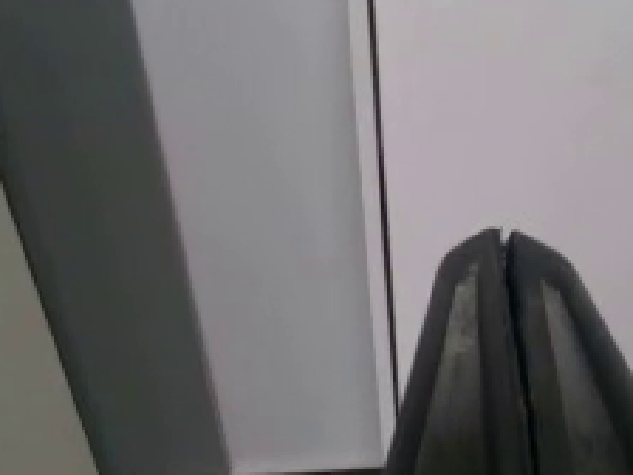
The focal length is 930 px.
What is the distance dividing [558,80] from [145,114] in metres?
0.35

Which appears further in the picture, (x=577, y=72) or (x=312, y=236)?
(x=312, y=236)

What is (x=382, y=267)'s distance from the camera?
477 millimetres

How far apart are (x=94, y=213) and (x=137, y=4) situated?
7.38 inches

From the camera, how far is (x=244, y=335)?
825 millimetres

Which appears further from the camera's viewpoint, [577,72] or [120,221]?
[120,221]

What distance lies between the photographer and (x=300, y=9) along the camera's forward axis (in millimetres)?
672

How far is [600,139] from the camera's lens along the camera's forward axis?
0.43 meters

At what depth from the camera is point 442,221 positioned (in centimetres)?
46.2

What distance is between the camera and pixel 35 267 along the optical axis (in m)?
0.49

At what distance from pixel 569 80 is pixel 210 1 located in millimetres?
328

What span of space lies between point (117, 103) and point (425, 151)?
0.834 ft

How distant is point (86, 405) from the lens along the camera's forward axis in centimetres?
53.3

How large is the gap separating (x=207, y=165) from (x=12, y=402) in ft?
0.89

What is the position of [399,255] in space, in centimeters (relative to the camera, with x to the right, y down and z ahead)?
(4.2, 1.0, 47.4)

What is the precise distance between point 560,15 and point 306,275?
1.383ft

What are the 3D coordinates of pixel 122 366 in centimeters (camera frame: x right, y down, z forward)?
(-12.0, 8.1, 59.6)

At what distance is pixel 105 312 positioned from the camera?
0.57 m

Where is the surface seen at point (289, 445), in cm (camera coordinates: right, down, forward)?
(-2.7, 20.0, 89.0)

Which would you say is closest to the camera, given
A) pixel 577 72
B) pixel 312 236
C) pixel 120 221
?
pixel 577 72

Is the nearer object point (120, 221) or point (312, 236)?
point (120, 221)

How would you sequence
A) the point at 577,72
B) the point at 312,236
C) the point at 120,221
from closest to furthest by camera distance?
the point at 577,72
the point at 120,221
the point at 312,236

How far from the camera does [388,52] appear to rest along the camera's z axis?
1.368 ft
